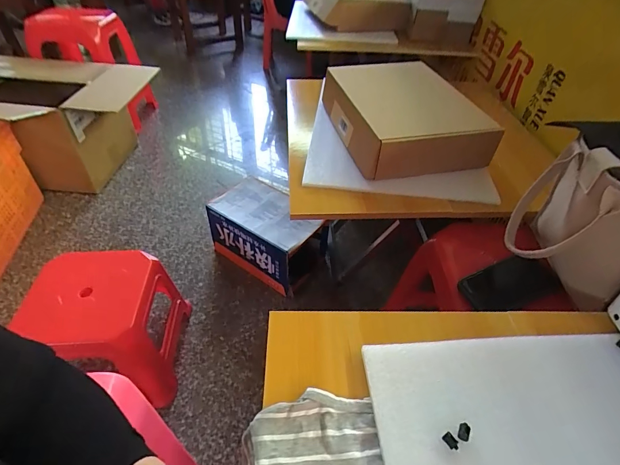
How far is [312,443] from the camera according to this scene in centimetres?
33.2

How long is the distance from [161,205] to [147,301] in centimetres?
72.9

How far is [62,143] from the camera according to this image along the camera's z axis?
1269 mm

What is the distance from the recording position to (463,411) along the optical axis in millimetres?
338

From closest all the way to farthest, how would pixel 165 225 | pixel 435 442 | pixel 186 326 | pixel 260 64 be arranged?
pixel 435 442, pixel 186 326, pixel 165 225, pixel 260 64

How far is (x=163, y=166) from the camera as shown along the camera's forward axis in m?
1.59

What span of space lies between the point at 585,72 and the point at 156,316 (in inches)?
49.62

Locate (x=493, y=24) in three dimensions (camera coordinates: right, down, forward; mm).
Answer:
(588, -667, 1134)

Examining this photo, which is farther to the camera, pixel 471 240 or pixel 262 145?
pixel 262 145

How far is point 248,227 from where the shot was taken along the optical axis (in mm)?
1048

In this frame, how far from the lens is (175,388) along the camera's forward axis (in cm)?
90.0

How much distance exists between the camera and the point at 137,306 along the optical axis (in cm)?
78.0

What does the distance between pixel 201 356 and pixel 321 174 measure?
613mm

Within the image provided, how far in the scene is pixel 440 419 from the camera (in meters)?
0.34

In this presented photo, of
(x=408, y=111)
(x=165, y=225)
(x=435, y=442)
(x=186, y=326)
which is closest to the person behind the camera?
(x=435, y=442)

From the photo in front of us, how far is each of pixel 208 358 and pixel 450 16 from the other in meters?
1.32

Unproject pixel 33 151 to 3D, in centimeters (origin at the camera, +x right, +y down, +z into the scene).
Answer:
(-103.0, -30.1, 131.4)

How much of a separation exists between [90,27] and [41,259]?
1.01m

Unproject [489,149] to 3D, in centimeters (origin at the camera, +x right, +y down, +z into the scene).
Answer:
(36.0, -16.5, 70.8)

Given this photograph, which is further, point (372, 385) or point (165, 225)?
point (165, 225)

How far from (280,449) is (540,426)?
0.25 m

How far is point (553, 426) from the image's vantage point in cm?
33.9
